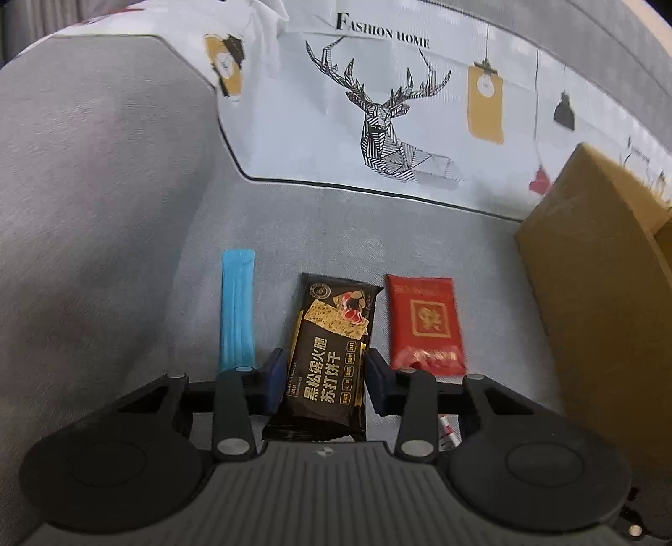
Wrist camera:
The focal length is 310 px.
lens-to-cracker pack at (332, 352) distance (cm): 14.7
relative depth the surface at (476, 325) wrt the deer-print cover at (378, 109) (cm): -10.5
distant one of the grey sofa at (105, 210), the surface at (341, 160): surface at (341, 160)
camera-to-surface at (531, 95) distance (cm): 33.4
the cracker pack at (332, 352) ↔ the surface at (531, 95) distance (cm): 47.6
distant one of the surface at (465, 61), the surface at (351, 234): surface at (465, 61)
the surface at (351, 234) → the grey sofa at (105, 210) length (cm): 18.8
